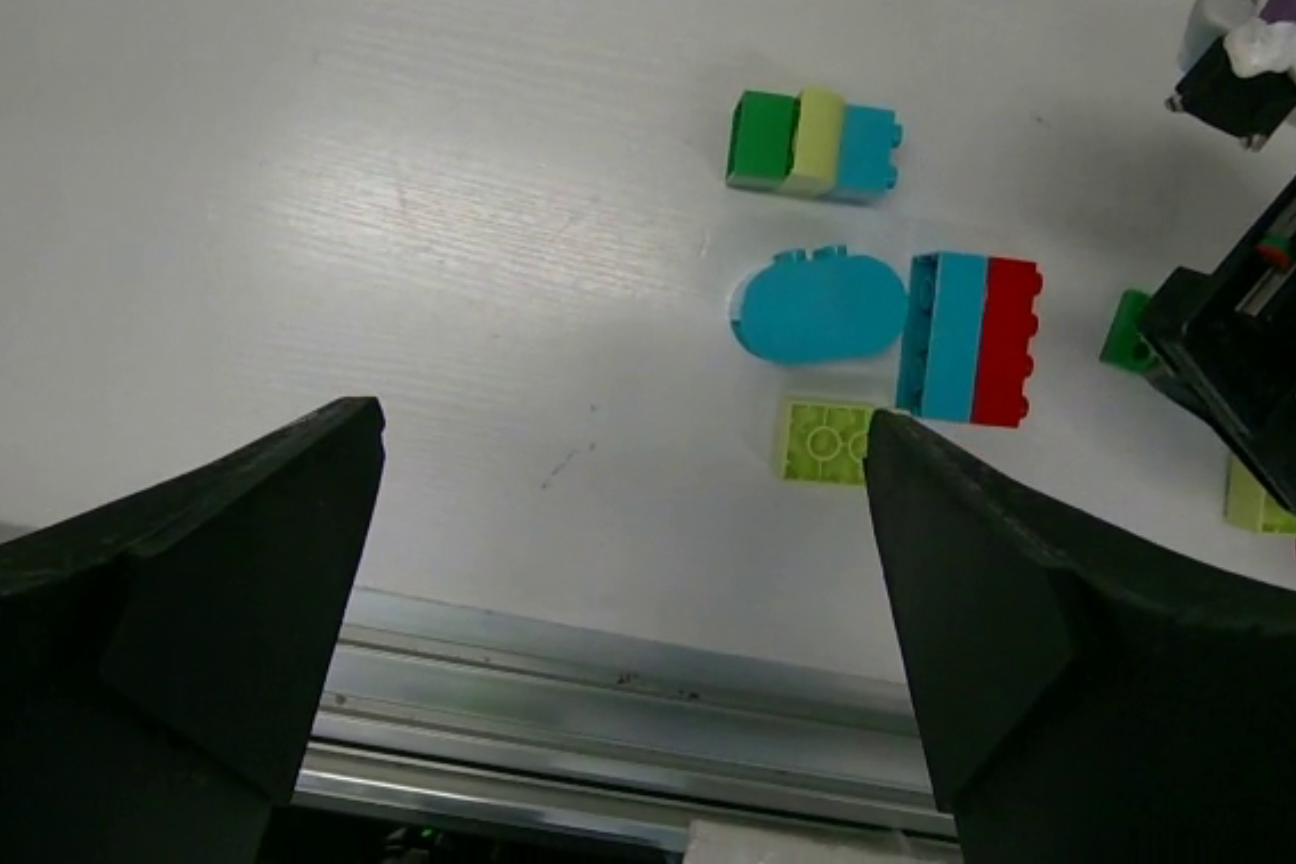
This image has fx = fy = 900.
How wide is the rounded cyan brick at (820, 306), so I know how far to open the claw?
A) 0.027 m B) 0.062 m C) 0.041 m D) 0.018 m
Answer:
C
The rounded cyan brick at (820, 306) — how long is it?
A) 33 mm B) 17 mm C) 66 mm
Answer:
C
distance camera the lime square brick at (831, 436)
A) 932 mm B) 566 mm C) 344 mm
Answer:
C
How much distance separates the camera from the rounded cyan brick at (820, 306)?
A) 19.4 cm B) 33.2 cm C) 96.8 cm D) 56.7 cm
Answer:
B
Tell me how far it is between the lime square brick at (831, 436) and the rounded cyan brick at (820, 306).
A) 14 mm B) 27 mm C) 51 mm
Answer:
C
